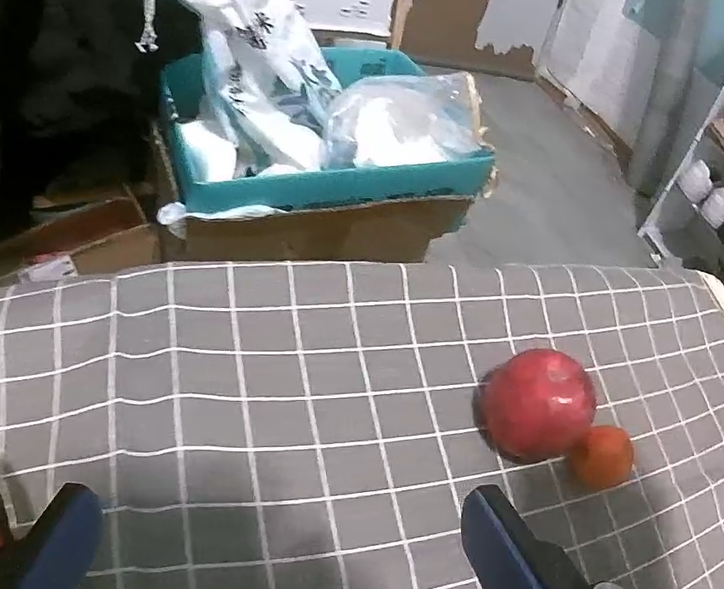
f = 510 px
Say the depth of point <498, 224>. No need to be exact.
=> About 111 centimeters.
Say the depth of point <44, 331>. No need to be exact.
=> About 28 centimeters.
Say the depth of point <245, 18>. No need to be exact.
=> About 43 centimeters.
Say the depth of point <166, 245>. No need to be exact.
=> About 61 centimeters.
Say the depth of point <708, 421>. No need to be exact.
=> About 38 centimeters.
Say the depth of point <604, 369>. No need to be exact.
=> About 39 centimeters.
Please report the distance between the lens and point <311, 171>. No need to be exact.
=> That's 48 centimeters.
